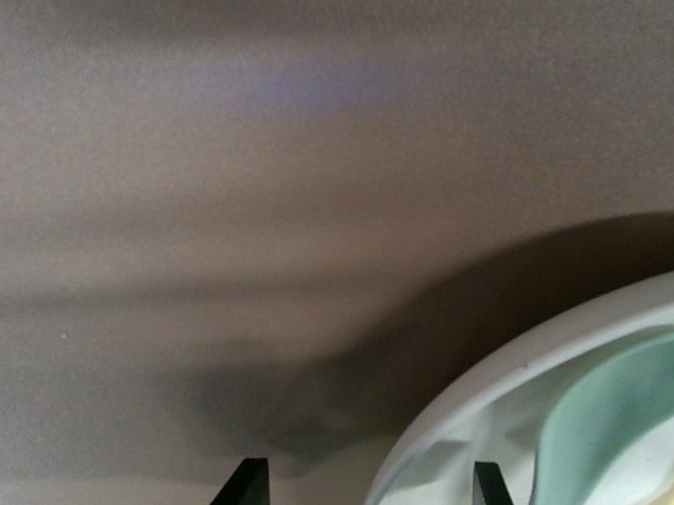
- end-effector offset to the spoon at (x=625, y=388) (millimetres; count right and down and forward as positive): +67, -45, -31
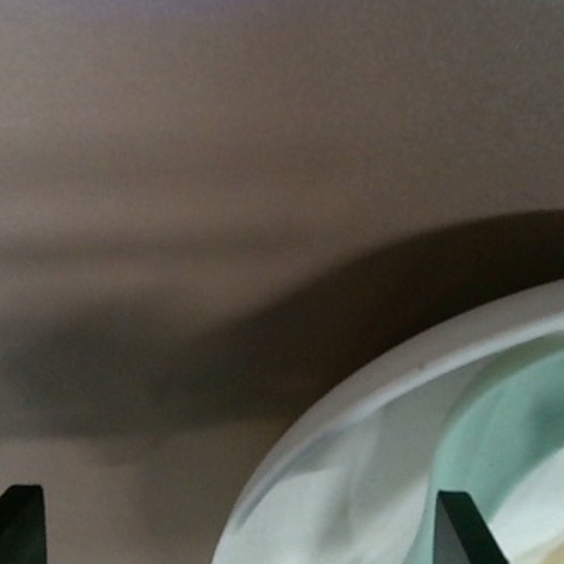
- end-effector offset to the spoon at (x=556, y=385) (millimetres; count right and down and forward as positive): +72, -39, -11
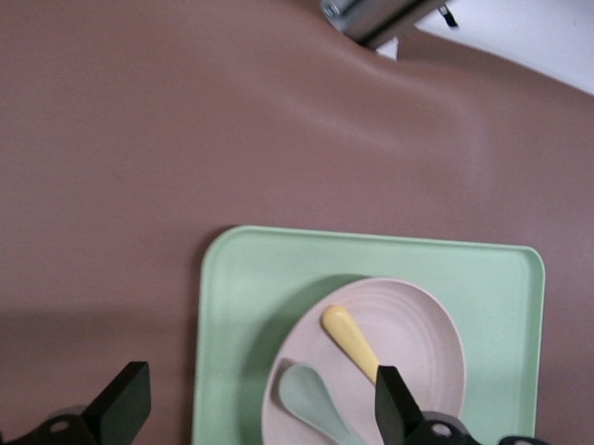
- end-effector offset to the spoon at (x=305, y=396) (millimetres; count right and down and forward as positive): +24, +70, +128
